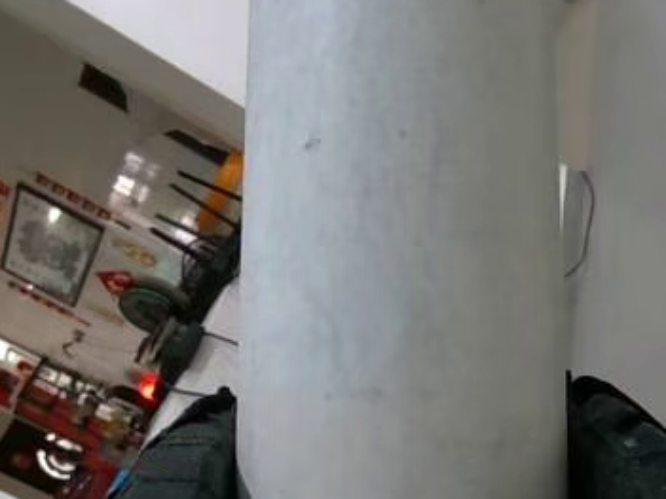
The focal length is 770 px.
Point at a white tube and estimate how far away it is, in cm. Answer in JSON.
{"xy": [403, 395], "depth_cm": 7.3}
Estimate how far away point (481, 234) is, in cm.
7.5
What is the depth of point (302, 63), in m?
0.080
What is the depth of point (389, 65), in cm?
7.6
